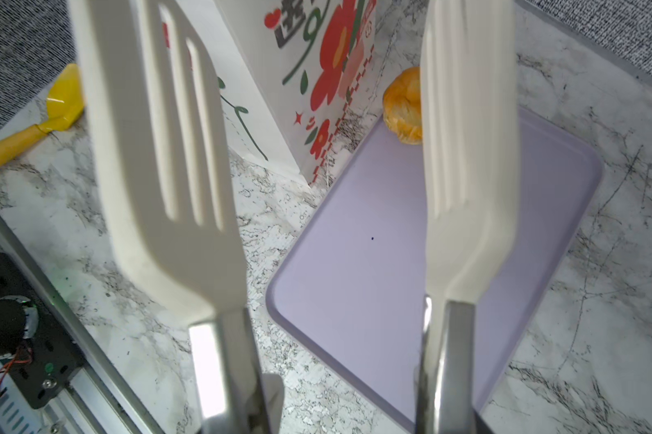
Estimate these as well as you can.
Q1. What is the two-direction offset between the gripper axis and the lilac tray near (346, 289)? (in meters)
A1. 0.005 metres to the left, then 0.126 metres down

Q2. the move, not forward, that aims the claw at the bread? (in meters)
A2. 0.062 metres to the right, then 0.075 metres up

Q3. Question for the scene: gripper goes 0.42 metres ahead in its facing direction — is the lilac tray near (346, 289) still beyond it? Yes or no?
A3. No

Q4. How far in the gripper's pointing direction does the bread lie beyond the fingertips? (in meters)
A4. Approximately 0.292 metres

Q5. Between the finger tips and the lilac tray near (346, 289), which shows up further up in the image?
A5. The lilac tray near (346, 289)

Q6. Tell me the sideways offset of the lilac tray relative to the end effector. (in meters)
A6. 0.005 metres to the left

